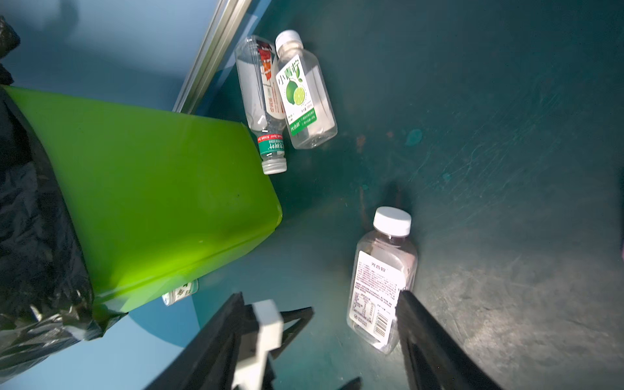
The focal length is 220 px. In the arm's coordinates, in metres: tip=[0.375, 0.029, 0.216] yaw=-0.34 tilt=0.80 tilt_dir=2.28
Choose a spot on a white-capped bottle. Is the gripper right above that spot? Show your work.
White-capped bottle: at (386, 259)
Spot straight below the gripper: (431, 211)
Gap right in the image ≈ -0.035 m
Gap up in the image ≈ -0.049 m
Image right, in the arm's axes = (cos(yaw), sin(yaw)) = (cos(-0.34), sin(-0.34)) = (0.943, -0.333)
Image up, in the arm's axes = (-sin(yaw), cos(yaw)) = (0.333, 0.943)
Move = gap right × image right + gap up × image up = -0.035 × (0.943, -0.333) + (-0.049) × (0.333, 0.943) = (-0.049, -0.035) m
New position = tip + move = (0.375, 0.029) + (-0.049, -0.035) = (0.326, -0.006) m
Length of the move = √((-0.049)² + (-0.035)²) = 0.060 m
Lined up (within 0.02 m)? 0.060 ≥ 0.02, so no
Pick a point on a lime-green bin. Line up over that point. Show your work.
Lime-green bin: at (170, 195)
Spot straight below the gripper: (431, 211)
Gap right in the image ≈ -0.276 m
Gap up in the image ≈ 0.010 m
Image right, in the arm's axes = (cos(yaw), sin(yaw)) = (cos(-0.34), sin(-0.34)) = (0.943, -0.333)
Image up, in the arm's axes = (-sin(yaw), cos(yaw)) = (0.333, 0.943)
Move = gap right × image right + gap up × image up = -0.276 × (0.943, -0.333) + 0.010 × (0.333, 0.943) = (-0.257, 0.101) m
New position = tip + move = (0.375, 0.029) + (-0.257, 0.101) = (0.118, 0.130) m
Length of the move = √((-0.257)² + 0.101²) = 0.276 m
Lined up before moving (within 0.02 m)? 0.276 ≥ 0.02, so no
